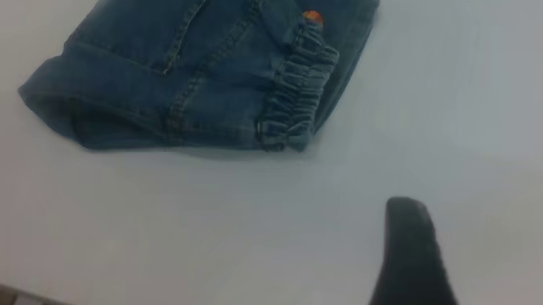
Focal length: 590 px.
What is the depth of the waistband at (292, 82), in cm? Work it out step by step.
Actual span ~ 4.4 cm
Edges: (275, 76), (321, 94)
Apparent span = sqrt((321 - 275)**2 + (94 - 76)**2) = 49 px
Depth = focal length * actual span / apparent span = 590 * 4.4 / 49 = 53.0 cm
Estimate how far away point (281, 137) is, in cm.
49.3
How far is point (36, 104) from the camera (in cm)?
54.4
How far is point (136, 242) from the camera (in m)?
0.460
